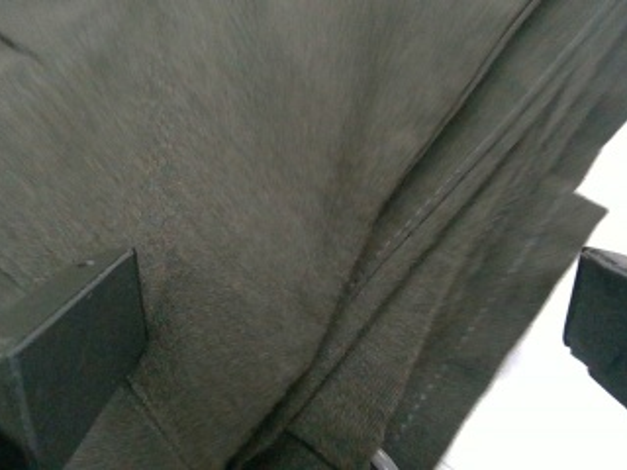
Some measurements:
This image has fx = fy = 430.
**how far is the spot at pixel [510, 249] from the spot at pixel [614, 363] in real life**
Roughly 3.2 cm.

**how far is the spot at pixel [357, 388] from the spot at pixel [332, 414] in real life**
Roughly 0.7 cm.

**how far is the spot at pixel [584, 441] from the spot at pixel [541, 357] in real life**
Roughly 2.1 cm.

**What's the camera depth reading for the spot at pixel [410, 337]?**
8.2 cm from the camera.

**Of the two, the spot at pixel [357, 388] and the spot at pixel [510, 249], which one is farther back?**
The farther one is the spot at pixel [510, 249].

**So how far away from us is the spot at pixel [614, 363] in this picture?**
Approximately 7.9 cm.

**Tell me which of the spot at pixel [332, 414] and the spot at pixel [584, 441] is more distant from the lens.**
The spot at pixel [584, 441] is further.

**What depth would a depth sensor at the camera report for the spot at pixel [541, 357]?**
11.0 cm from the camera.

